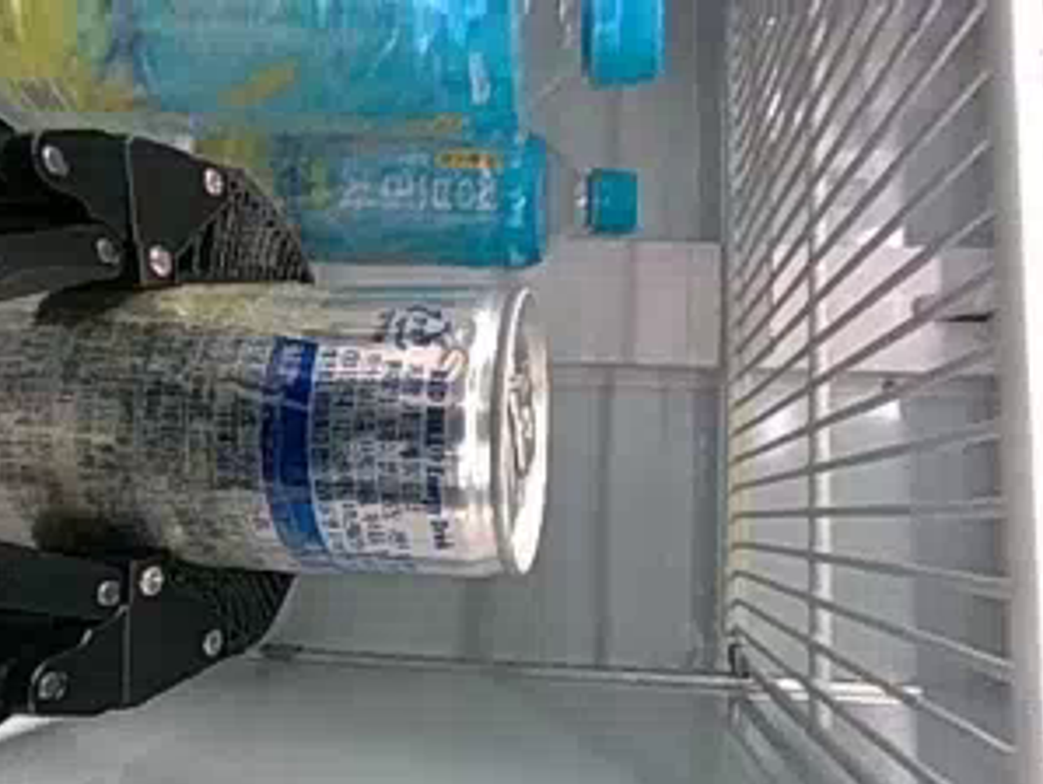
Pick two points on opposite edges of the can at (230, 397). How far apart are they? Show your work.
Real size ≈ 5.0 cm
Edges: (228, 565), (232, 285)
Size in pixels = √((232 - 228)² + (565 - 285)²) = 280 px
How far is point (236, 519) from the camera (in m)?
0.127
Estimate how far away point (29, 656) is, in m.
0.111
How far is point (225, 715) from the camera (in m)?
0.317
